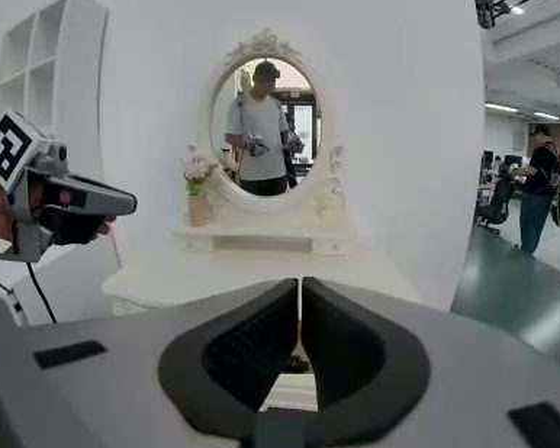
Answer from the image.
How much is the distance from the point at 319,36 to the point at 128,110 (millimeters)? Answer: The distance is about 865 millimeters.
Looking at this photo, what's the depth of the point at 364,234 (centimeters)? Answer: Close to 89.3 centimeters.
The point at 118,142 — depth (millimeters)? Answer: Estimated at 850 millimeters.
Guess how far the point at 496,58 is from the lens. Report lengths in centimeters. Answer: I'd say 141.5 centimeters.
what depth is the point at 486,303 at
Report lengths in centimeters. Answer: I'd estimate 127.4 centimeters.
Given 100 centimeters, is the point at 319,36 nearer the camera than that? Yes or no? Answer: Yes.
